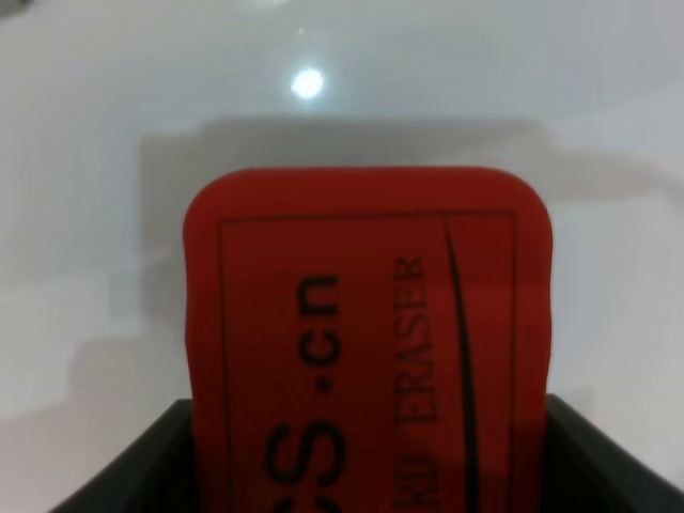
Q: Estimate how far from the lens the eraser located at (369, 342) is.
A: The eraser located at (369, 342) sits 9.0 cm from the camera.
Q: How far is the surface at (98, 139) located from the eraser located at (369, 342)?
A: A straight line from the surface at (98, 139) to the eraser located at (369, 342) would be 7.6 cm long.
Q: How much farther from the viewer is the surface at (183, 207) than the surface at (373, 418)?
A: Subtracting the depth of the surface at (373, 418) from that of the surface at (183, 207) gives 4.6 cm.
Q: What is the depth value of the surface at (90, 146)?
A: From where the picture was taken, the surface at (90, 146) is about 13.3 cm away.
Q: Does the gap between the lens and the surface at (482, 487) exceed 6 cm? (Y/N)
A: Y
